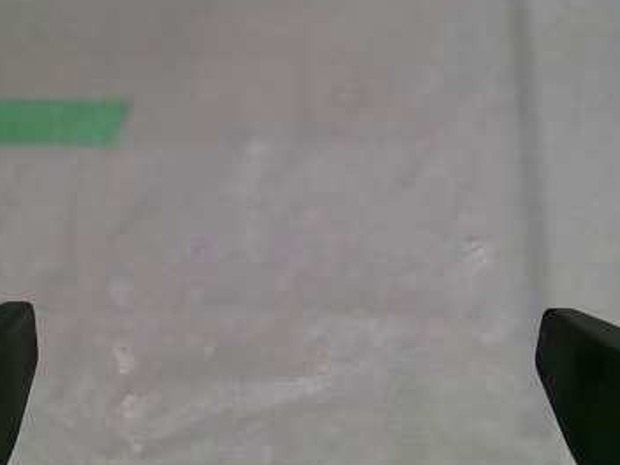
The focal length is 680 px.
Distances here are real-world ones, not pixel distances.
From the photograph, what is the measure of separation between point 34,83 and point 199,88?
0.067m

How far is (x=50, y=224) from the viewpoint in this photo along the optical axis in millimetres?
259

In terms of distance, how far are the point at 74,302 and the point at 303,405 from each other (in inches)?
3.84

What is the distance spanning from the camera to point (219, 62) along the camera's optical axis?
274 millimetres

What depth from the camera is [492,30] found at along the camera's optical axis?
11.39 inches

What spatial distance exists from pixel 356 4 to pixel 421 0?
0.027 metres

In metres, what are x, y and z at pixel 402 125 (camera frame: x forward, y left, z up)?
(0.281, -0.037, 0.044)

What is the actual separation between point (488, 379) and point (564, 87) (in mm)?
123

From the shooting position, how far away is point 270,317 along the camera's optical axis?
26.8cm

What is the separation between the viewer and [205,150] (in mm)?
270

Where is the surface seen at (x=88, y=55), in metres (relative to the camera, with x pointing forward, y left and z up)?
(0.267, 0.090, 0.072)

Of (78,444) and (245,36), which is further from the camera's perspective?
(245,36)

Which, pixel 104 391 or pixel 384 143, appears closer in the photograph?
pixel 104 391

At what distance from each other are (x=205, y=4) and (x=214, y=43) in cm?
1.7

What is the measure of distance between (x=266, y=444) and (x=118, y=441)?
0.185ft

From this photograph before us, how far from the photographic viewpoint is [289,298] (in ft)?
0.884

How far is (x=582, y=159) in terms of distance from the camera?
0.291 m

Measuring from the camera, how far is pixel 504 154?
0.286 meters

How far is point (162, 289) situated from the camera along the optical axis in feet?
0.862

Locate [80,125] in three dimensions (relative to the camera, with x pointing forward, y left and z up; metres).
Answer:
(0.264, 0.092, 0.043)
